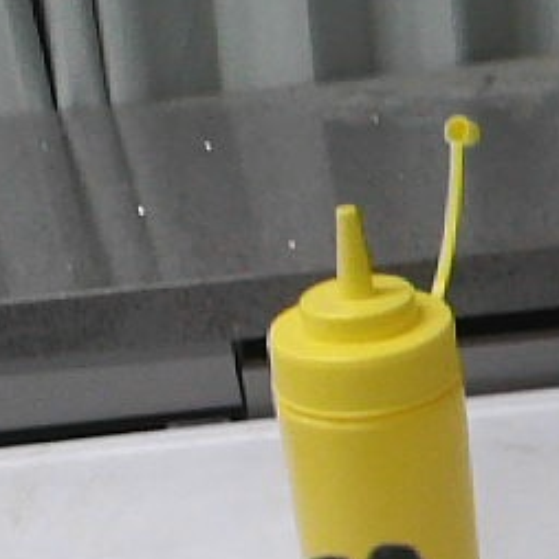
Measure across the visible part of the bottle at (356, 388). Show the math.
Actual size: about 6.0 cm
Edges: (274, 389), (463, 387)
Size in the image = sqrt((463 - 274)^2 + (389 - 387)^2) = 189 px
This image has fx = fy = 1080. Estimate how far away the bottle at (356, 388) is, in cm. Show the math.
Depth = focal length * actual size / size in the image = 1080 * 6.0 / 189 = 34.3 cm
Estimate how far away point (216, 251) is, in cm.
66.4
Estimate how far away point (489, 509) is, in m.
0.532
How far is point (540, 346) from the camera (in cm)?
63.9
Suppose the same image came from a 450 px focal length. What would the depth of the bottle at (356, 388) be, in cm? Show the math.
Depth = focal length * actual size / size in the image = 450 * 6.0 / 189 = 14.3 cm
